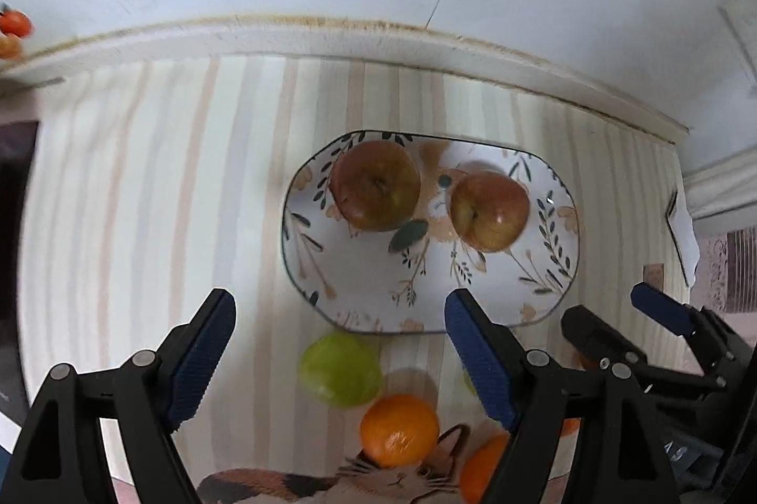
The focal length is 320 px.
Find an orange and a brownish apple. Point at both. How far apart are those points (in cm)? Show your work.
Orange: at (399, 430), depth ≈ 19.3 cm
Brownish apple: at (375, 181), depth ≈ 21.0 cm
Offset in the image plane ≈ 18.3 cm
Depth offset = 21.0 - 19.3 = 1.7 cm
Total distance = √(offset in the image plane² + depth offset²) = √(18.3² + 1.7²) = 18.4 cm
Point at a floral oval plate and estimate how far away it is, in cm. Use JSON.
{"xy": [378, 283], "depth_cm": 25.2}
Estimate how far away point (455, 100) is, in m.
0.301
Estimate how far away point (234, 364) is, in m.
0.236
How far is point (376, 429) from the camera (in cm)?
19.8
